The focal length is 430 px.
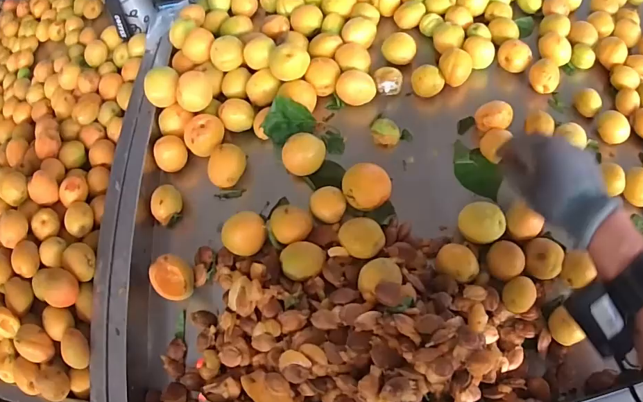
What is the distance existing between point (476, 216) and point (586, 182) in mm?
139

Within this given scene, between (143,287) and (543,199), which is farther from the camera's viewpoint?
(143,287)

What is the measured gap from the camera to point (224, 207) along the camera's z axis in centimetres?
54.4

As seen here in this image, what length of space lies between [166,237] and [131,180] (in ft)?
0.299

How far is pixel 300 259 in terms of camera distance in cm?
46.0

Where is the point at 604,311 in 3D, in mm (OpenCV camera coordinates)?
(215, 92, 272)

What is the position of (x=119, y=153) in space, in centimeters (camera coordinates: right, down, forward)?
(-28.0, -5.9, 53.7)

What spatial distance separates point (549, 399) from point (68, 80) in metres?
0.802

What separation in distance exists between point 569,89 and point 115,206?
65.3cm

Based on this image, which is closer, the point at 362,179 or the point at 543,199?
the point at 543,199

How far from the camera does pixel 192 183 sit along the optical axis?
56.9 centimetres

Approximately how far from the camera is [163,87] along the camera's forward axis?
53.6 cm

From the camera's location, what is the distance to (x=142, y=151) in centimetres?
53.0

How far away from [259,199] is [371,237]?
16.5 cm

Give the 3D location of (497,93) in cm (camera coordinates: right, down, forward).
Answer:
(25.7, -15.9, 57.6)

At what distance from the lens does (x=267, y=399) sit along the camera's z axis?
1.293ft

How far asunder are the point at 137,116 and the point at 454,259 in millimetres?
458

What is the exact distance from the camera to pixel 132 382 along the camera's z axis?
0.425 metres

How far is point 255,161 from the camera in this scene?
1.905 feet

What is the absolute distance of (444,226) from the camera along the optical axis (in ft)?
1.565
